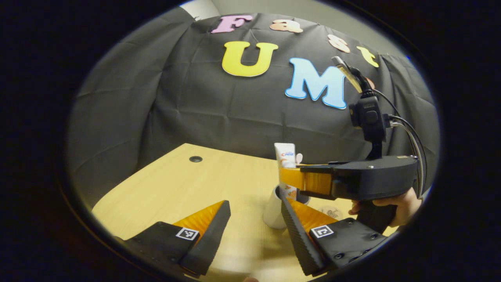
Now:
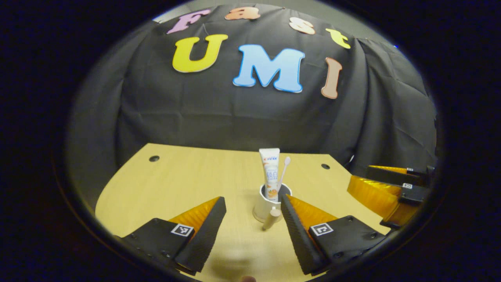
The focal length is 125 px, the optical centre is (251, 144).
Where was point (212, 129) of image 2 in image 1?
[258, 138]
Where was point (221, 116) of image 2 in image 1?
[270, 124]
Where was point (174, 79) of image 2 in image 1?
[224, 80]
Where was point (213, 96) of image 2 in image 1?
[264, 103]
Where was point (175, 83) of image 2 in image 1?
[224, 85]
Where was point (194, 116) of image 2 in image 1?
[241, 121]
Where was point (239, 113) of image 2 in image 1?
[289, 124]
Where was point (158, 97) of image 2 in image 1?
[201, 96]
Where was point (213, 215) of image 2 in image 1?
on the gripper
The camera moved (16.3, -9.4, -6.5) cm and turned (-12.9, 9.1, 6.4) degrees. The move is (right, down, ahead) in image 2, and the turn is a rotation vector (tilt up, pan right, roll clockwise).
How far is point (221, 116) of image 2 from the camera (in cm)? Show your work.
In image 1: (270, 124)
Lens distortion: too large to triangulate
Estimated depth ≈ 74.4 cm
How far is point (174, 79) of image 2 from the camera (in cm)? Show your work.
In image 1: (224, 80)
Lens distortion: too large to triangulate
Estimated depth ≈ 59.8 cm
